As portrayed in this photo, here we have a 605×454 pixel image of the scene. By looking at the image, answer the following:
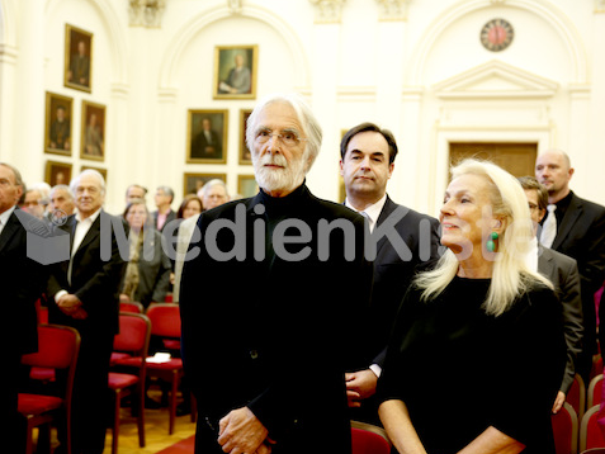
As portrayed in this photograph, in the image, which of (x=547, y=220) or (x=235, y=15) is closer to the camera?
(x=547, y=220)

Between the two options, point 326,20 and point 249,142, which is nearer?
point 249,142

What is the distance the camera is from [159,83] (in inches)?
569

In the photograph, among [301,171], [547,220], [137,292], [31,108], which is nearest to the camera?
[301,171]

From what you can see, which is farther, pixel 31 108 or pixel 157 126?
pixel 157 126

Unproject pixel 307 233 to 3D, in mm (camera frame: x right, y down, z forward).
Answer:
(17, 24, 2355)

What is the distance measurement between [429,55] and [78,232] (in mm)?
9433

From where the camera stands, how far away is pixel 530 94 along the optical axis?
12.6 meters

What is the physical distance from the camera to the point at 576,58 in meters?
12.4

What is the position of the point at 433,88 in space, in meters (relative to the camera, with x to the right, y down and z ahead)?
(2.42, -2.57, 13.10)

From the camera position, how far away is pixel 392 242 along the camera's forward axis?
130 inches

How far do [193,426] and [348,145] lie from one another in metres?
4.05

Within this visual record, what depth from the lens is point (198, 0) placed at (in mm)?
14220

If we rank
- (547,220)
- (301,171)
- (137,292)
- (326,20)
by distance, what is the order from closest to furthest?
(301,171) → (547,220) → (137,292) → (326,20)

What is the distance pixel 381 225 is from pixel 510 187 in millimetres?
996

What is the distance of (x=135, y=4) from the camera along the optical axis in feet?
46.4

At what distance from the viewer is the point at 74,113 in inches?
503

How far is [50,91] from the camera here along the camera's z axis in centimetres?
1205

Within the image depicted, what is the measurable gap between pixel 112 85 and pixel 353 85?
4812 mm

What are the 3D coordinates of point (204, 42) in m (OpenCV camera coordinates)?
(-2.01, -3.79, 14.38)

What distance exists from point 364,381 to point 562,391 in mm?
1096

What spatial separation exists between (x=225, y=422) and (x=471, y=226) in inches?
41.2

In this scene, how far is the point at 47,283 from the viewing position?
513cm
